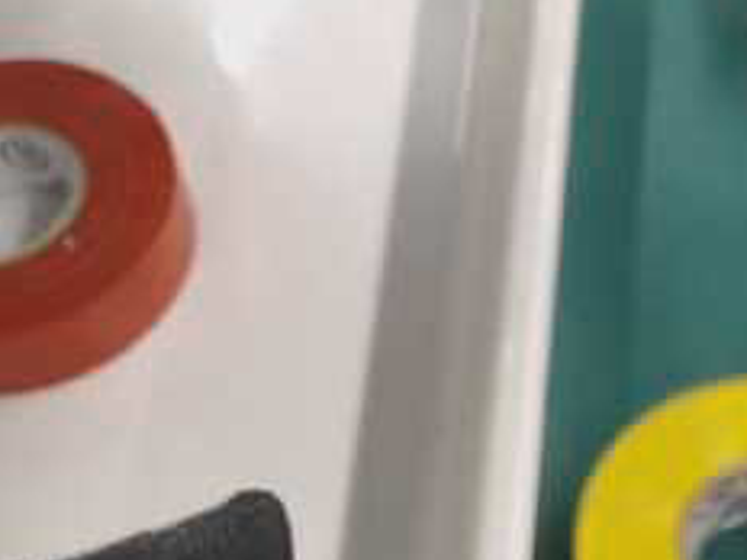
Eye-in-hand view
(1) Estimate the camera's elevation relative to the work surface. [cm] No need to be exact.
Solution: 35 centimeters
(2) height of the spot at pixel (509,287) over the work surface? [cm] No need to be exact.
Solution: 4 centimeters
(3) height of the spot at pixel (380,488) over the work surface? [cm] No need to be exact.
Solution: 0 centimeters
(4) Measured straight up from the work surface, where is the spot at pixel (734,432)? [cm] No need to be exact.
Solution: 2 centimeters
